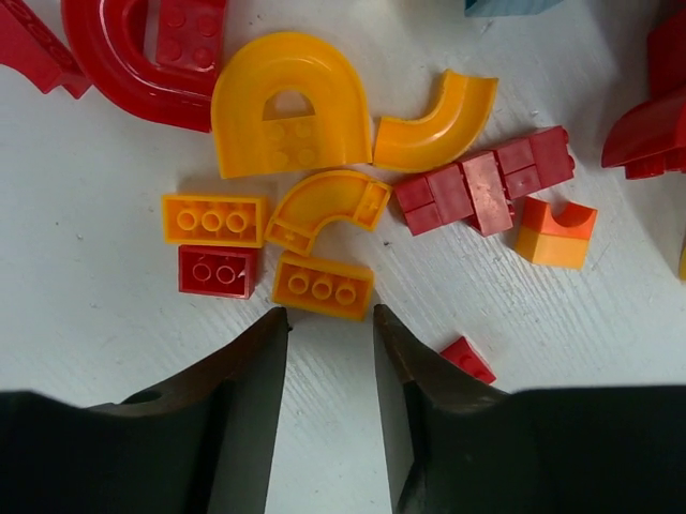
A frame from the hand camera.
(1) Work out how far the point at (412, 28) is from the camera's viewpoint.
a. 8.4cm
b. 3.8cm
c. 5.6cm
d. 12.6cm
Solution: d. 12.6cm
(2) Range to the point at (121, 245)?
a. 14.8cm
b. 10.3cm
c. 7.1cm
Solution: a. 14.8cm
(3) What distance separates the point at (252, 147) from the camera?
a. 2.8cm
b. 13.1cm
c. 6.0cm
d. 1.3cm
Solution: b. 13.1cm
(4) So how far away from us is the point at (299, 243) in this picture?
a. 7.4cm
b. 13.9cm
Solution: b. 13.9cm
(5) Which sits closer to the camera, the point at (498, 353) or the point at (224, 463), in this frame?
a. the point at (224, 463)
b. the point at (498, 353)
Solution: a. the point at (224, 463)
(6) Length of the straight line joining the point at (15, 178) and the point at (121, 245)?
a. 6.8cm
b. 11.1cm
c. 4.1cm
Solution: c. 4.1cm
